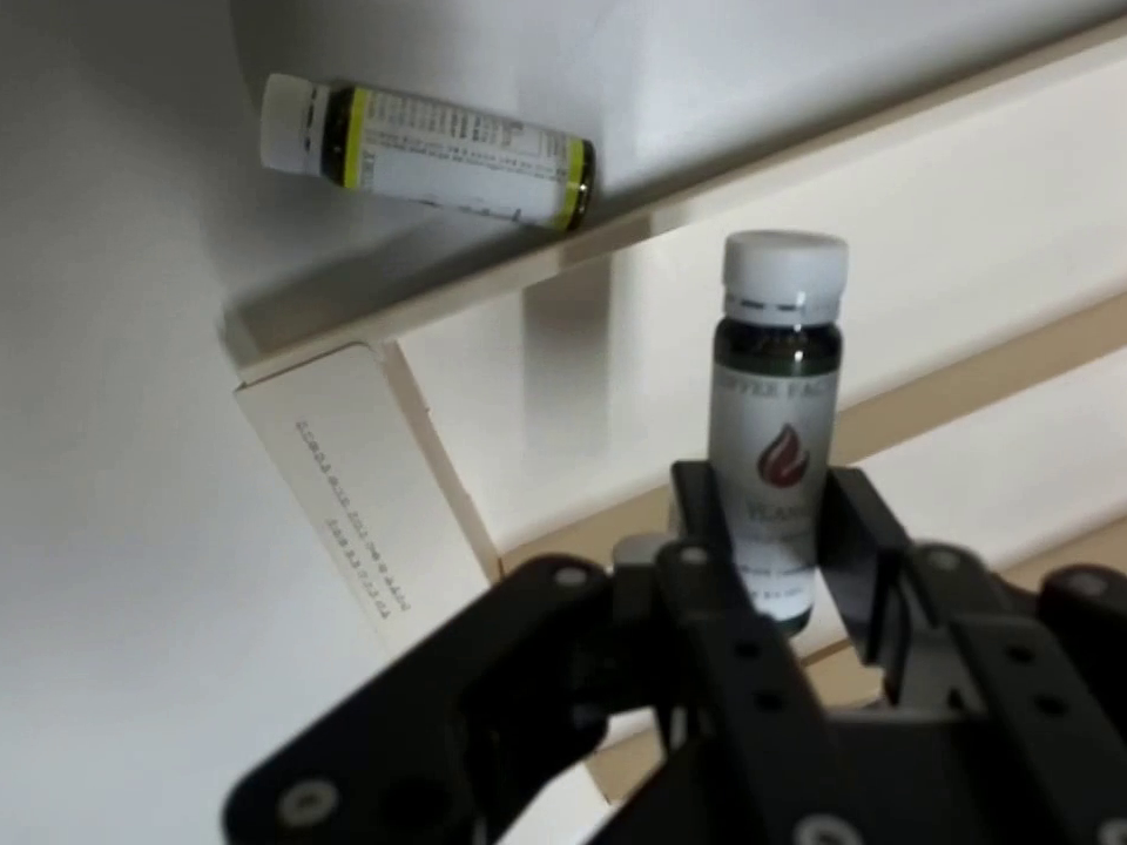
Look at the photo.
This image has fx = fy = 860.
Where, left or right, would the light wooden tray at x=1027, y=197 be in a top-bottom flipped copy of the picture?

right

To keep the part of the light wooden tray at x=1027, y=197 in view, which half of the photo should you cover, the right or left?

left

